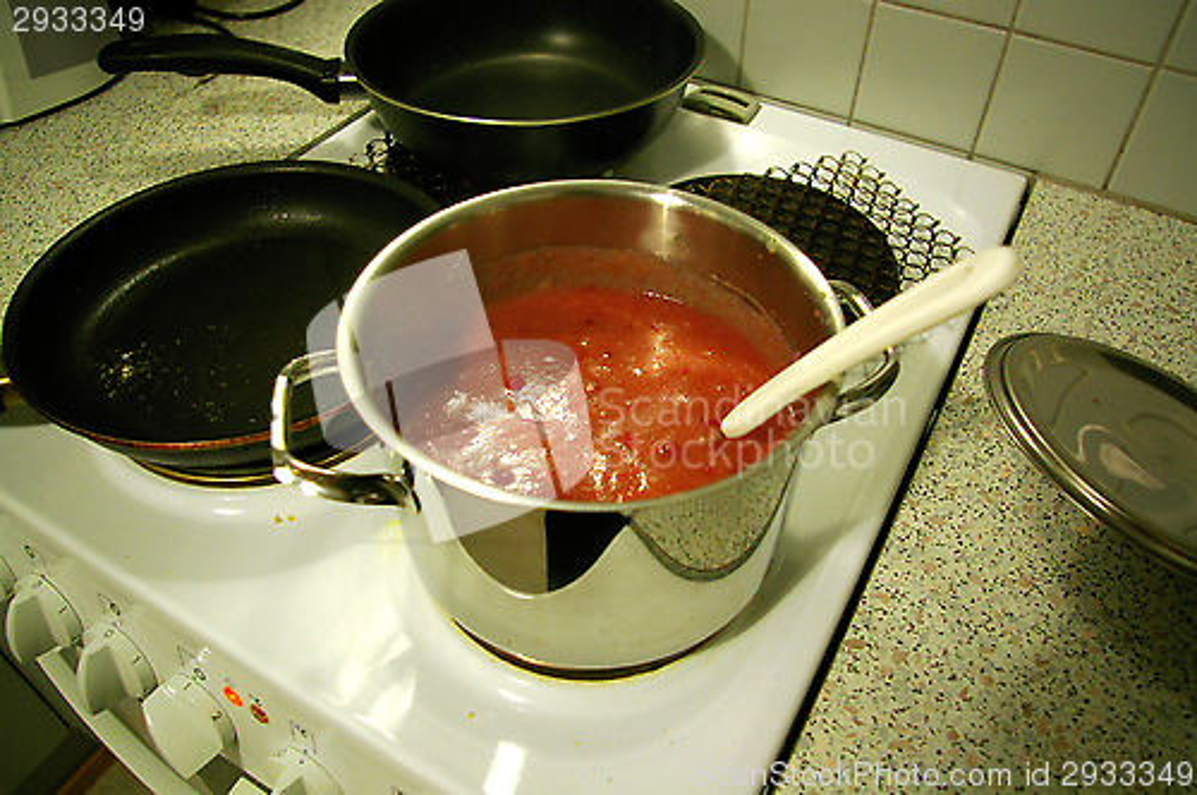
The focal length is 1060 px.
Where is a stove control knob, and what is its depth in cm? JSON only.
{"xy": [187, 724], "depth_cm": 57.6}
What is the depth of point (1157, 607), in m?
0.539
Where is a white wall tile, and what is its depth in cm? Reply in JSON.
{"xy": [1061, 111], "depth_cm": 79.0}
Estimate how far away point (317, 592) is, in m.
0.556
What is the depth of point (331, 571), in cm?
56.6
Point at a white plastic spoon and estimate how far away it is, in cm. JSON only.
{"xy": [879, 334], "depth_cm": 44.5}
